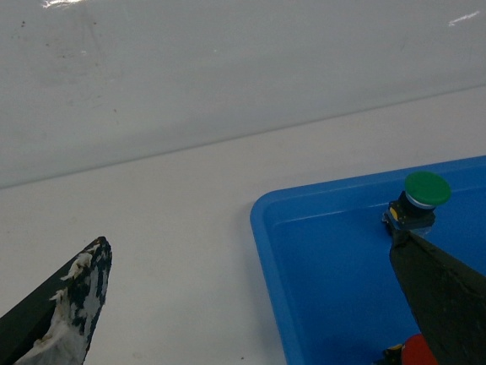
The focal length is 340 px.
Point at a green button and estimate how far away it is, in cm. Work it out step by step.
Location: (427, 187)
Endpoints: (405, 188), (450, 188)
Span in pixels = 450 - 405 = 45 px
True span ≈ 3.8 cm
Distance = focal length · true span / span in pixels = 340 · 3.8 / 45 = 28.7 cm
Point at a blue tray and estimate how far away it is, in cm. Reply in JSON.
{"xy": [340, 307], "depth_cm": 30.7}
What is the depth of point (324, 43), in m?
0.460
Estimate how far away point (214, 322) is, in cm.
31.0
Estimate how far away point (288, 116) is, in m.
0.505
